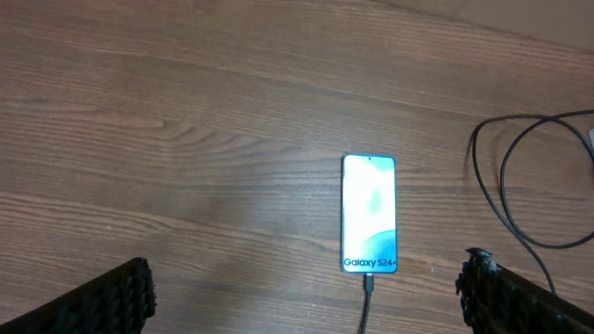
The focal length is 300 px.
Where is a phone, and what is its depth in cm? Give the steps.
Location: (369, 231)
Edges: (369, 155), (369, 273)
Apparent size = 273 - 155 = 118 px
Real size ~ 15.6 cm
Depth = focal length * real size / apparent size = 300 * 15.6 / 118 = 39.7 cm
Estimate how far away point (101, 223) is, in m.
0.366
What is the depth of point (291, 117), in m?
0.421
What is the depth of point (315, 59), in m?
0.440
